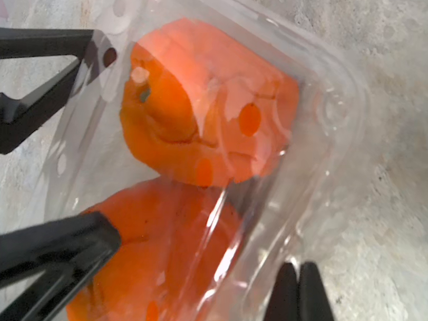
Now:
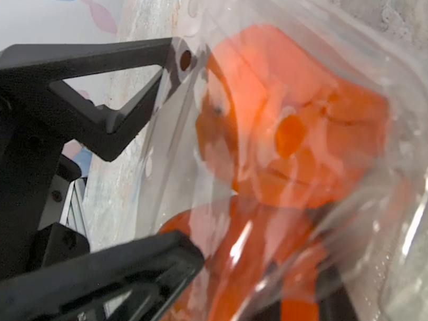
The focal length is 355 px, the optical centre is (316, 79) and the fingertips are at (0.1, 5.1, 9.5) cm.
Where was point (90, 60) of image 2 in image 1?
out of view
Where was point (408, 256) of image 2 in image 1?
[309, 225]
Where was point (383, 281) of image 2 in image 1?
[290, 247]
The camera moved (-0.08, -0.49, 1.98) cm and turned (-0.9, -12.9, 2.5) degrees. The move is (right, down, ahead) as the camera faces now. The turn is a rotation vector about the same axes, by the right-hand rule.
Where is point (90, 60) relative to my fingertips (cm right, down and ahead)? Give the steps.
In image 1: out of view, so can't triangulate
Estimated depth ≈ 15.1 cm
Right of the camera = (x - centre x) · depth / focal length = (90 - 316) · 15.1 / 355 = -9.6 cm
Down from the camera = (y - centre y) · depth / focal length = (60 - 79) · 15.1 / 355 = -0.8 cm
Offset = (right, down, depth) - fingertips = (-9.6, -0.8, 15.1) - (0.1, 5.1, 9.5) = (-9.7, -5.9, 5.6) cm
Between the fingers? no
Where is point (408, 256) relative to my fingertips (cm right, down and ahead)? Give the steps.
In image 1: (309, 225)
Lens distortion: small
With the camera's turn undone = (309, 225) rotated by (0.9, 12.9, -2.5) degrees = (396, 220)
Shift in y = 220 - 256 = -36 px
Pixels from centre = 220 - 79 = 141 px
Depth = (focal length · move down - pixels from centre · move ahead) / shift = (355 · (-0.49) - 141 · 1.98) / (-36) = (-173.95 - 279.18) / (-36) = -453.13 / (-36) = 12.6 cm
Right of the camera ≈ 3.3 cm
Down from the camera ≈ 5.9 cm
Offset = (right, down, depth) - fingertips = (3.3, 5.9, 12.6) - (0.1, 5.1, 9.5) = (3.2, 0.8, 3.1) cm
Between the fingers? no
